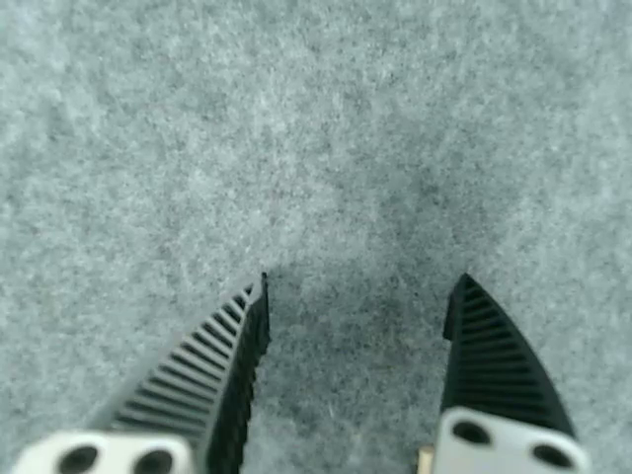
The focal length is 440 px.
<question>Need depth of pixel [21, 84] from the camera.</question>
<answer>about 4.0 inches</answer>
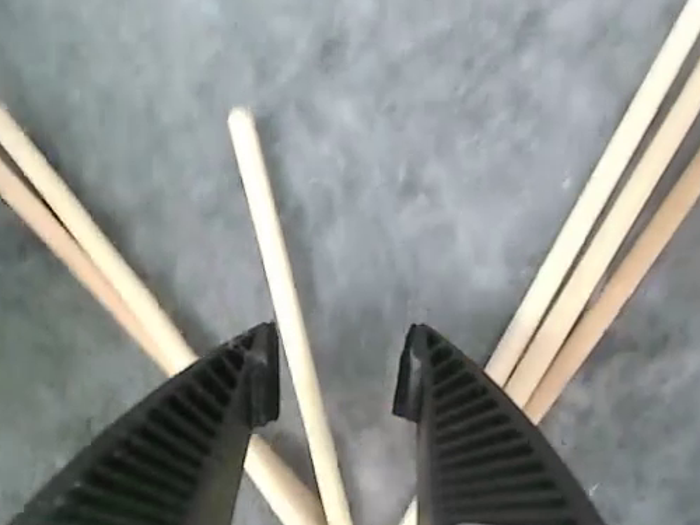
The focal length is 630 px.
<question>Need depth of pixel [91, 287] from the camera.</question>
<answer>about 5.8 inches</answer>
